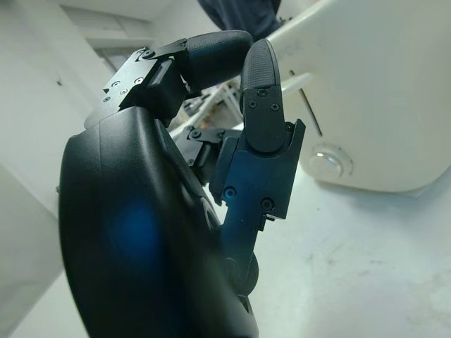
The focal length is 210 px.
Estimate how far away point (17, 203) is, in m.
1.435
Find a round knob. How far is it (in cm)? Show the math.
Position in the image: (326, 167)
Endpoints: (310, 166), (342, 166)
Size in the image = 342 - 310 = 32 px
True size ~ 3.2 cm
Distance from the camera = focal length * true size / size in the image = 210 * 3.2 / 32 = 21.0 cm
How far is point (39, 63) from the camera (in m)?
2.024
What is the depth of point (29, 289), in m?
1.311
